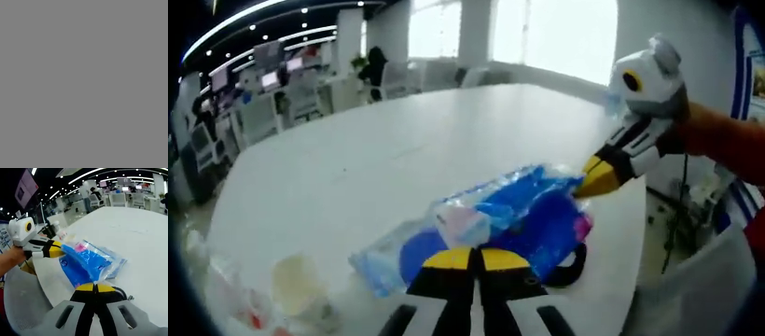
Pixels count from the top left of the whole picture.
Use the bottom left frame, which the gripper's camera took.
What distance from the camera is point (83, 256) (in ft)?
0.480

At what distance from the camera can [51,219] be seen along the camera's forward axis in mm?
1897

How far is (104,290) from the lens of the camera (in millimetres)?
83

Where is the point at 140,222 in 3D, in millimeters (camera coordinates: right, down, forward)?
(415, -224, 409)

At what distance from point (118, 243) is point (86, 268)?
284 millimetres

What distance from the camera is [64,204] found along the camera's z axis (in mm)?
4464

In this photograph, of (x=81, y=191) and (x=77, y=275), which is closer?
(x=77, y=275)

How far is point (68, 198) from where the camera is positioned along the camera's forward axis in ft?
14.217

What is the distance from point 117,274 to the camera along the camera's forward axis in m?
0.237

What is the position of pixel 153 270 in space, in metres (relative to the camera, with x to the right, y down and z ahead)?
(0.253, 0.071, 0.179)

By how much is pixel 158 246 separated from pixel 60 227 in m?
0.541

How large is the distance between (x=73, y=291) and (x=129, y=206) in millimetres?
3312

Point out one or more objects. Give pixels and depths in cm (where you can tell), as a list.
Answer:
- grey mesh chair [24,301]
- cable [120,291]
- bottle [60,233]: 40.1 cm

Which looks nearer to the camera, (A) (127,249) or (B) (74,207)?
(A) (127,249)

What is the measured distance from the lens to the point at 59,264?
15.15 inches

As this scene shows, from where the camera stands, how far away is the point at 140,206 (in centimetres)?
177.6

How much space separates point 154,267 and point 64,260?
12.49 inches

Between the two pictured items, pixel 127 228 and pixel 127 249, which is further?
pixel 127 228
